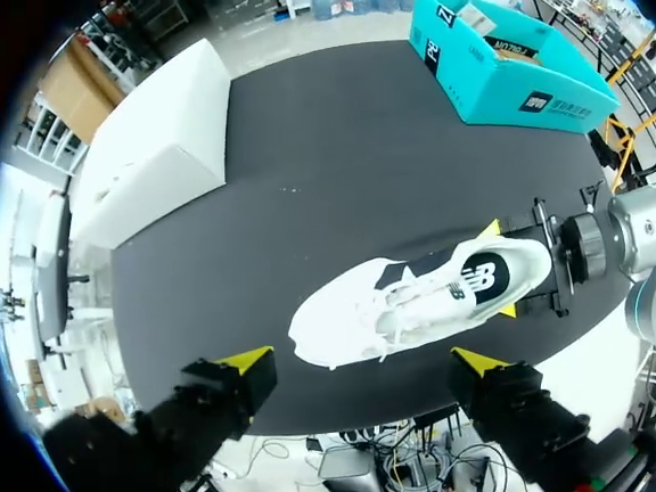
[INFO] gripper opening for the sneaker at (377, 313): 8.7 cm
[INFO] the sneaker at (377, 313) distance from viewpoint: 22.4 cm
